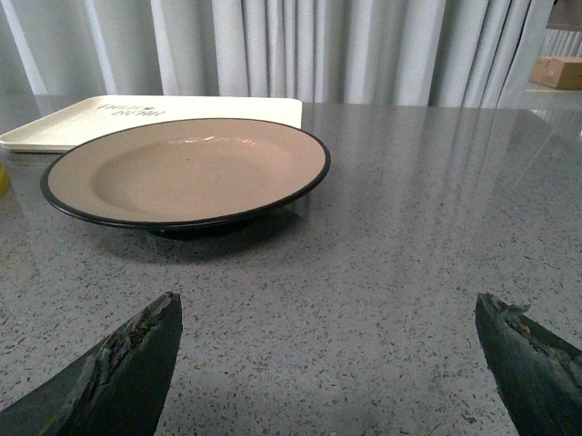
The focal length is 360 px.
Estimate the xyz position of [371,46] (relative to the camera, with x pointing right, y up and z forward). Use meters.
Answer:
(0.141, 0.309, 0.633)

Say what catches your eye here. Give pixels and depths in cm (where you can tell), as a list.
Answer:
- cream-white tray (110,117): 57.5 cm
- cardboard box (564,72)
- empty taupe plate (186,173): 34.5 cm

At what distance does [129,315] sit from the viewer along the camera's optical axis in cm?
20.8

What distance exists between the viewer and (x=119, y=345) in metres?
0.075

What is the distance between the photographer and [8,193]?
345 mm

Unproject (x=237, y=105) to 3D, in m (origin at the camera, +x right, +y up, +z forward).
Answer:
(-0.094, 0.205, 0.635)

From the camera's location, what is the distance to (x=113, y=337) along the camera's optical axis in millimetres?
78

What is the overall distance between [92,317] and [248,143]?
0.228m

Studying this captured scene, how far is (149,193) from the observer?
1.046 feet

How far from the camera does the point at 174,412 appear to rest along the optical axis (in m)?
0.159

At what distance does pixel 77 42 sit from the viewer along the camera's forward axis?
697 millimetres

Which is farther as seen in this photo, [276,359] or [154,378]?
[276,359]

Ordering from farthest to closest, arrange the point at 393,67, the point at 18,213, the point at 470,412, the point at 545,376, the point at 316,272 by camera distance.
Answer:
1. the point at 393,67
2. the point at 18,213
3. the point at 316,272
4. the point at 470,412
5. the point at 545,376

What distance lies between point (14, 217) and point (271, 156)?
23.0cm

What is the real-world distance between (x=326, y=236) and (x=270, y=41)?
498 millimetres

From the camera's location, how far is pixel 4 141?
1.467 feet

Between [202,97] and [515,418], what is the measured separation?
69.9 centimetres

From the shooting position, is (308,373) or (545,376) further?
(308,373)
